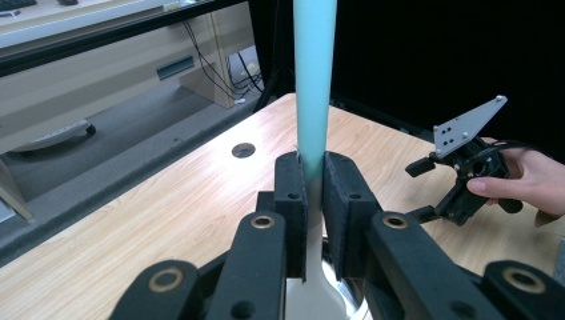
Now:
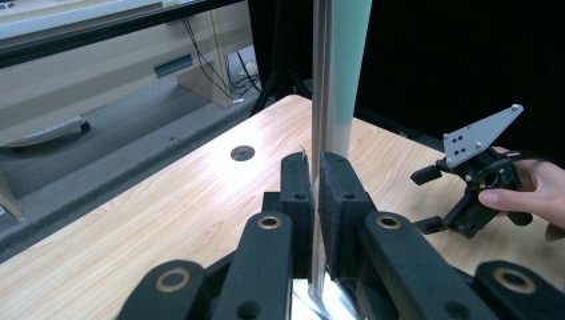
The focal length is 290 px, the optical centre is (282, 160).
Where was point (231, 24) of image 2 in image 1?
[231, 25]
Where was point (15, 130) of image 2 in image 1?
[23, 134]
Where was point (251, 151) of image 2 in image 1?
[251, 148]
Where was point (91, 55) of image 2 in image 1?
[95, 59]
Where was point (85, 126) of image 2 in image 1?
[91, 129]
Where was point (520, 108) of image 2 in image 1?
[504, 99]
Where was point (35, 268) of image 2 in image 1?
[48, 262]
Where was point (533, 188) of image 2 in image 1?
[520, 176]
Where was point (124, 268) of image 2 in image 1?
[132, 261]
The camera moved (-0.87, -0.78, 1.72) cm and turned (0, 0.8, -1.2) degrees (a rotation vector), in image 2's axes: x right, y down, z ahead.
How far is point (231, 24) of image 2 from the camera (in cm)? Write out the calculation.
In image 1: (231, 25)
Lens distortion: small
Corrected for the turn = (231, 25) rotated by (0, -0.8, 1.2) degrees = (230, 24)
Shift in x = 230 − 231 = -1 px, too small to triangulate
Depth ≈ 157.2 cm
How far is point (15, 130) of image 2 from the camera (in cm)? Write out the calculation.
In image 1: (23, 134)
Lens distortion: small
Corrected for the turn = (23, 134) rotated by (0, -0.8, 1.2) degrees = (16, 128)
Shift in y = 128 − 130 = -2 px, too small to triangulate
Depth ≈ 111.0 cm
